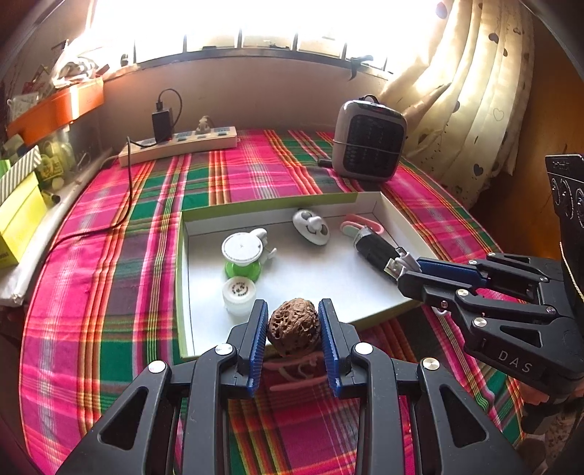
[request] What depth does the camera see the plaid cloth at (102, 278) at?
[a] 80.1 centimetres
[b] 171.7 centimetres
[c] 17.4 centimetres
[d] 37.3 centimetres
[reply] c
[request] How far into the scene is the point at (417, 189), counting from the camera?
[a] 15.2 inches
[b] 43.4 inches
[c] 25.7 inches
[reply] a
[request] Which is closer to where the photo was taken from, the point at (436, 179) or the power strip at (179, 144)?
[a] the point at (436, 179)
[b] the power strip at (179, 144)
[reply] b
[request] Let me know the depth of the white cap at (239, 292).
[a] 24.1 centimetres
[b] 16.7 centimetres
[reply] b
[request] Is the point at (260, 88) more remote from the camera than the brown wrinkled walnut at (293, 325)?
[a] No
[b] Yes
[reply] b
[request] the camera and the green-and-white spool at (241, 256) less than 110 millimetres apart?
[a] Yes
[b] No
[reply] b
